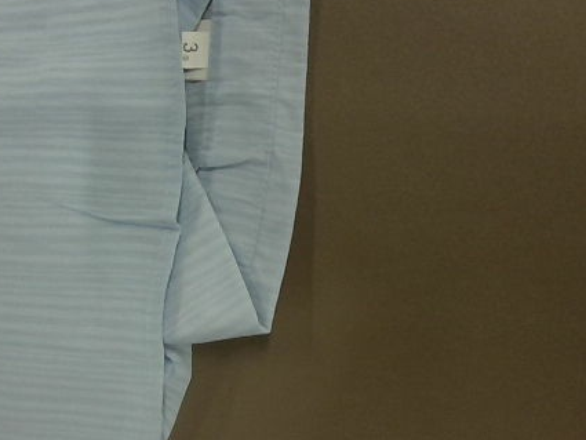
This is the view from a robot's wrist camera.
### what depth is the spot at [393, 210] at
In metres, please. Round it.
0.25 metres

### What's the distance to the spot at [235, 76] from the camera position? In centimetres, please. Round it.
26 centimetres

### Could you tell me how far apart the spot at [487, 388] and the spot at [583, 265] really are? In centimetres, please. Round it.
6 centimetres

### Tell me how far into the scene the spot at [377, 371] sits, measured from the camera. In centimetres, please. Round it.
25 centimetres

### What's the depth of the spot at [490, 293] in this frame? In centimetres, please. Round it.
24 centimetres

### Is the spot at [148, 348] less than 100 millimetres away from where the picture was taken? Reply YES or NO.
NO

